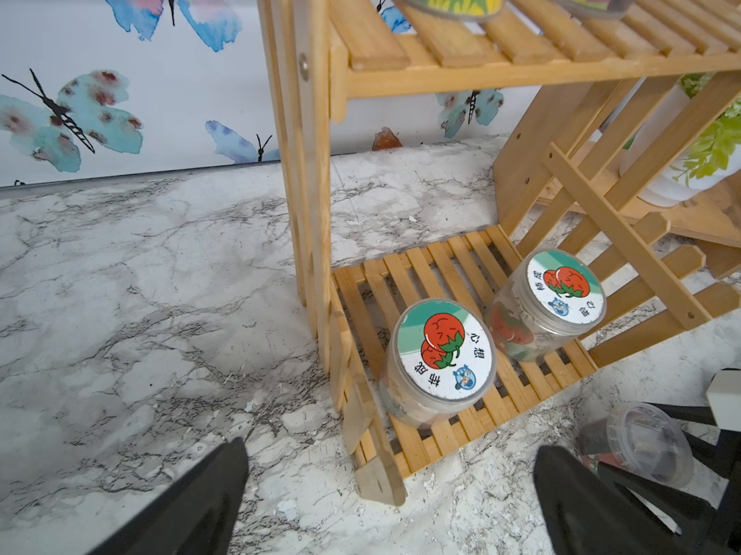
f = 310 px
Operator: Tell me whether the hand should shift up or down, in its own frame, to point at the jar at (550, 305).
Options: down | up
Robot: down
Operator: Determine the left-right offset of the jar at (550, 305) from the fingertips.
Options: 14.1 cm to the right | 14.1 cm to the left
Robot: 14.1 cm to the right
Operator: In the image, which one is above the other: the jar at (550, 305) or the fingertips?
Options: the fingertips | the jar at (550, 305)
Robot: the jar at (550, 305)
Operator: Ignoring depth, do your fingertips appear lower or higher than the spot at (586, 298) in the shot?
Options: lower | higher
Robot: lower
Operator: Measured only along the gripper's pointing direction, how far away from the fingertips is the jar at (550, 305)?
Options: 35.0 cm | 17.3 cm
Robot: 17.3 cm
